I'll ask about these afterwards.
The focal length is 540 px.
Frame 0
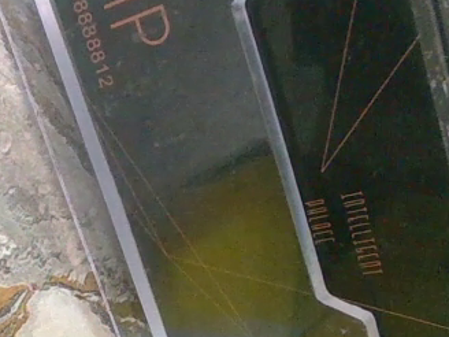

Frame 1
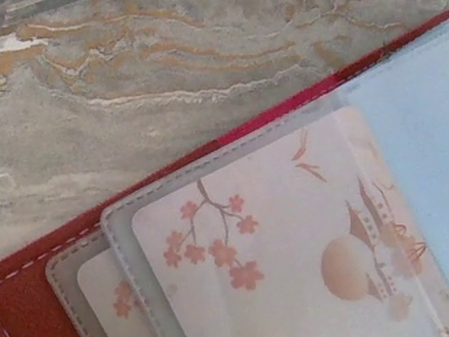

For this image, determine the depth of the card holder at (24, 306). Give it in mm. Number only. 89
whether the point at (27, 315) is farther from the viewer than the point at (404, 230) no
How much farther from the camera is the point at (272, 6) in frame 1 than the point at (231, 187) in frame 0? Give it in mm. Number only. 50
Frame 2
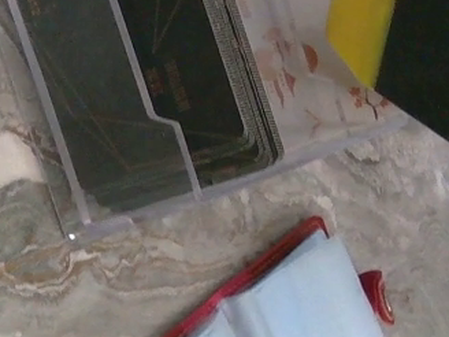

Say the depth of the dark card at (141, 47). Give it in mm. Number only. 155
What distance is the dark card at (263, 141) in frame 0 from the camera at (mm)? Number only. 87
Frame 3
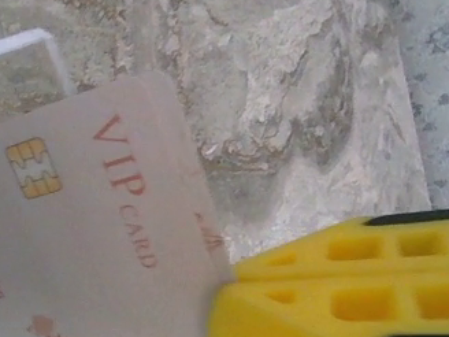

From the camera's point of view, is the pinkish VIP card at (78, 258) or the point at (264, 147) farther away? point at (264, 147)
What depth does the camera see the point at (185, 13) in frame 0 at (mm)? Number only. 86
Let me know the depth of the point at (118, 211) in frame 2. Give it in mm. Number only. 166
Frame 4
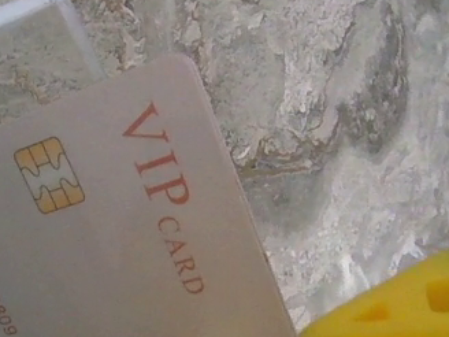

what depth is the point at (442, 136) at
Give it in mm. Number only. 396
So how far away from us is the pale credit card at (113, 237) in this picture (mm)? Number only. 81
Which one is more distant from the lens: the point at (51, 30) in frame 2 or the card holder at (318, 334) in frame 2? card holder at (318, 334) in frame 2
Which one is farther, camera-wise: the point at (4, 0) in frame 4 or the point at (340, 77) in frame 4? point at (340, 77) in frame 4
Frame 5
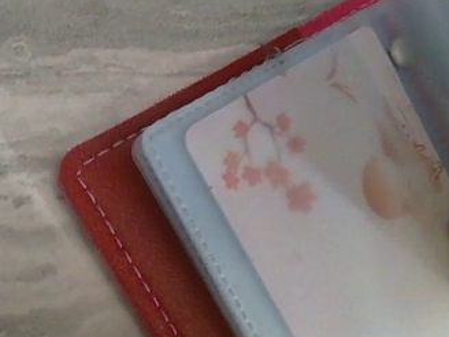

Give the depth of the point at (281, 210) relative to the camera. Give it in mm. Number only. 95
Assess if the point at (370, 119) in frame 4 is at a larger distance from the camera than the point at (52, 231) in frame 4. yes
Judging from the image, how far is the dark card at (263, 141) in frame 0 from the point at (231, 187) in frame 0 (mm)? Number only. 9
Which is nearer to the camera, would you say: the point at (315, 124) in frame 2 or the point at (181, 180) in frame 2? point at (181, 180) in frame 2
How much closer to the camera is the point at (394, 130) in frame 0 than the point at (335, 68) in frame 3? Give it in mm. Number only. 299
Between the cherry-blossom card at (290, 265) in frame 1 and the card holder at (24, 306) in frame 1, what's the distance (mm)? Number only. 51
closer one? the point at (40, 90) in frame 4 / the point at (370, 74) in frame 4 point at (40, 90) in frame 4
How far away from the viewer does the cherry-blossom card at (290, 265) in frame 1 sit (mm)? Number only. 106
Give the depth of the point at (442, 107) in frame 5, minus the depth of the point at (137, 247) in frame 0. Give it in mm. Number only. 25
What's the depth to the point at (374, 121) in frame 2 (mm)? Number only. 205
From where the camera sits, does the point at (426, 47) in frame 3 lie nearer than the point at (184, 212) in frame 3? no
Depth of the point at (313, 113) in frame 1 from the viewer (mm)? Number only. 116
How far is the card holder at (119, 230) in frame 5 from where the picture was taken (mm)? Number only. 90
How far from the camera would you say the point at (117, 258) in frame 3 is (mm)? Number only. 101
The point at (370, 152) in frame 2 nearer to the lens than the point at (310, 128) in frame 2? no
